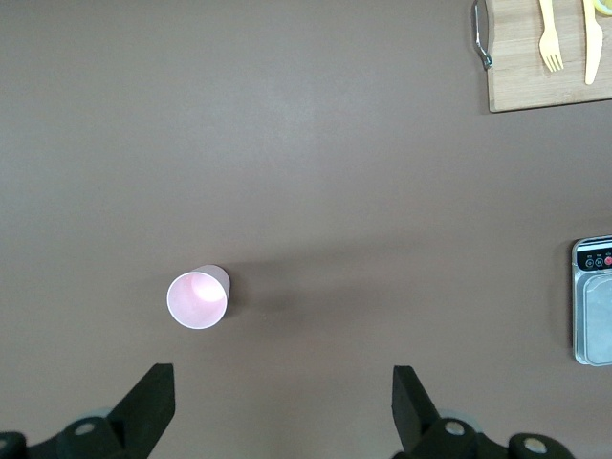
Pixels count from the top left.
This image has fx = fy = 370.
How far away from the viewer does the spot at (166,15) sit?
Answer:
48.9 cm.
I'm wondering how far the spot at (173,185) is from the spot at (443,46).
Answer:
42.4 cm.
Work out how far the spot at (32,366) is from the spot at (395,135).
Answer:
64.3 cm.
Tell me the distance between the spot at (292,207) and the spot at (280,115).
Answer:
12.9 cm.
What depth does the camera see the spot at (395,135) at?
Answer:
52.6 cm.
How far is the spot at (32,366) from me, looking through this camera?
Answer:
56.0 cm.
